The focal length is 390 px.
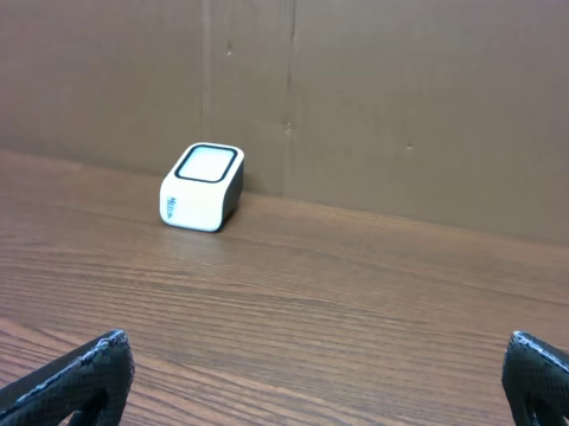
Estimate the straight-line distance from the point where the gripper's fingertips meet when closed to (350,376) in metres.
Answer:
0.255

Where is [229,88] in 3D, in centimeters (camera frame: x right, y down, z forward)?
(-8.7, -20.1, 62.6)

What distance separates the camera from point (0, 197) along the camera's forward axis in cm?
60.2

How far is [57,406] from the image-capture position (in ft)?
0.239

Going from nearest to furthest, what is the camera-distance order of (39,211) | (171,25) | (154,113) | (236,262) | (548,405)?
(548,405)
(236,262)
(39,211)
(171,25)
(154,113)

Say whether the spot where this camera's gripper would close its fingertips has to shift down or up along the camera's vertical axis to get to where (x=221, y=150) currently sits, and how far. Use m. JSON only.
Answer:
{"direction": "up", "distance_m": 0.127}

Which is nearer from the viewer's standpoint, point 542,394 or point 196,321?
point 542,394

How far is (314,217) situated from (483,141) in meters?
0.274

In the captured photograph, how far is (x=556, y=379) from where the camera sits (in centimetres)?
7.0

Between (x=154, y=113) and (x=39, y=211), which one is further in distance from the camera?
(x=154, y=113)

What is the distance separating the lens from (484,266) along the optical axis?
1.620 ft

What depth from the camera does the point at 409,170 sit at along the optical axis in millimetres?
587

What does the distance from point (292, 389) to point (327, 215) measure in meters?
0.336

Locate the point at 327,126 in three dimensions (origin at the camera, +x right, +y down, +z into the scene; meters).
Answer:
(0.069, -0.137, 0.600)

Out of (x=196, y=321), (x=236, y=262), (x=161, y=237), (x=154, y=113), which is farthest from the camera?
(x=154, y=113)

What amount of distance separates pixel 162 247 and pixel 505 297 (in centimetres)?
42.1

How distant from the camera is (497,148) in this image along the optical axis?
0.537 metres

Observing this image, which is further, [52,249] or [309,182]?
[309,182]

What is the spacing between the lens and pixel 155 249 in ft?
1.615

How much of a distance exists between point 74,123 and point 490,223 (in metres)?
0.753

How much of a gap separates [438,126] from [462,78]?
2.84 inches

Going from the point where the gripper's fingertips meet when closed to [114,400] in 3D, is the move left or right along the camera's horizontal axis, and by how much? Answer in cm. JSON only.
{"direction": "left", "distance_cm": 4.6}

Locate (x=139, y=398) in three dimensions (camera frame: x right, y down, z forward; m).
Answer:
(-0.109, 0.140, 0.298)

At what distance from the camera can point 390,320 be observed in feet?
1.278

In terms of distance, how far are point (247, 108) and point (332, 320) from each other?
0.385m

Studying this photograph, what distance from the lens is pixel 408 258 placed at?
50.3 cm

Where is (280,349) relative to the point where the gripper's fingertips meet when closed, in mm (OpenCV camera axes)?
(-11, 89, 252)
